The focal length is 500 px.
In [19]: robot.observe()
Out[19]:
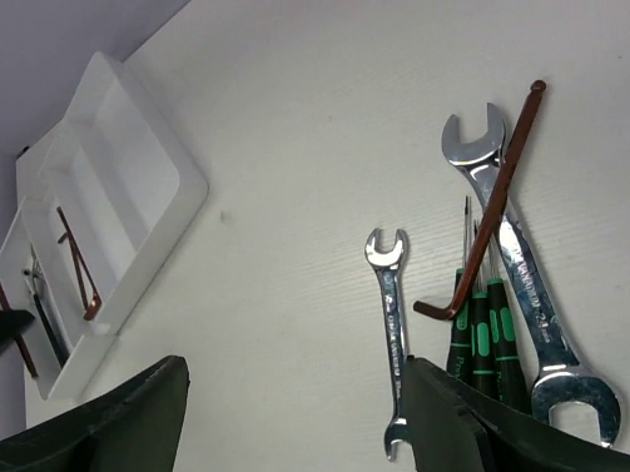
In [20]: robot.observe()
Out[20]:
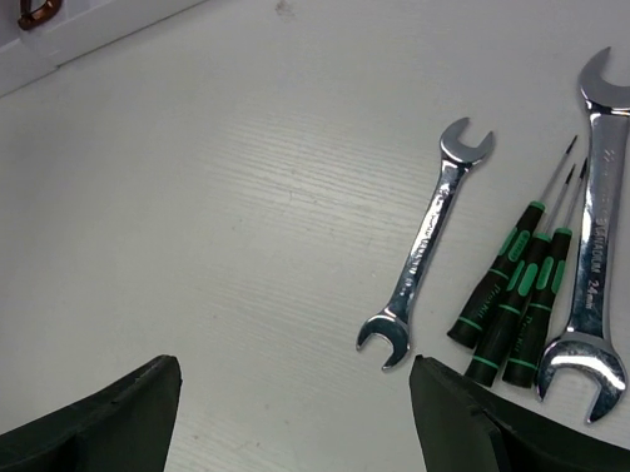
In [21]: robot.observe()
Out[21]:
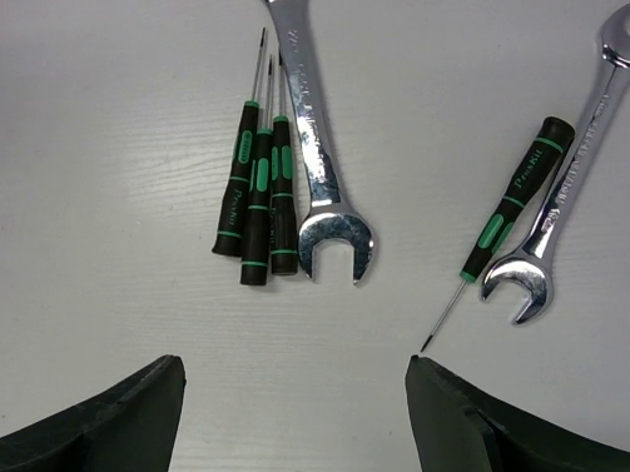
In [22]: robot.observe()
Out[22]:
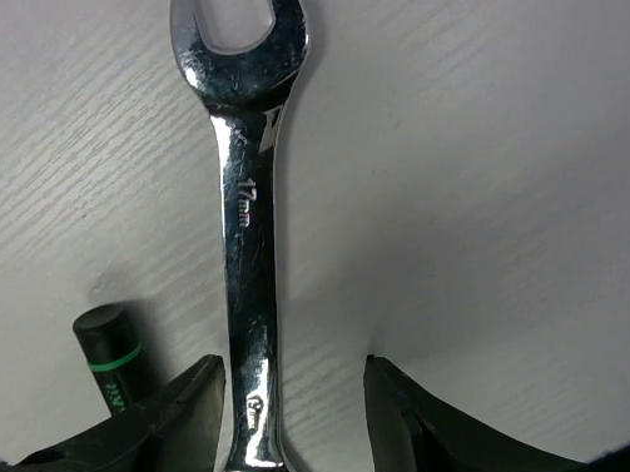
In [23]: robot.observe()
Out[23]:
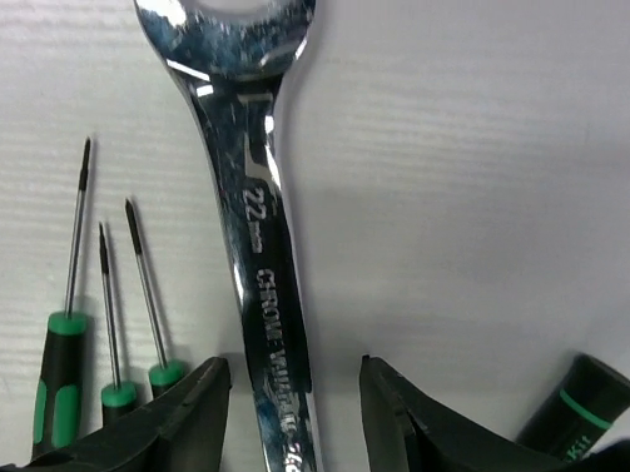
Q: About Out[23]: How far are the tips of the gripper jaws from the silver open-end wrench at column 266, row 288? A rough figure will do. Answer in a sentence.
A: It's 3 centimetres.
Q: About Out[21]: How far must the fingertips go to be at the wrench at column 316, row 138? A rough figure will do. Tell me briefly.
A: 19 centimetres, roughly.
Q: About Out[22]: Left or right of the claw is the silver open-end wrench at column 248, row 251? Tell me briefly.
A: Left, that's it.
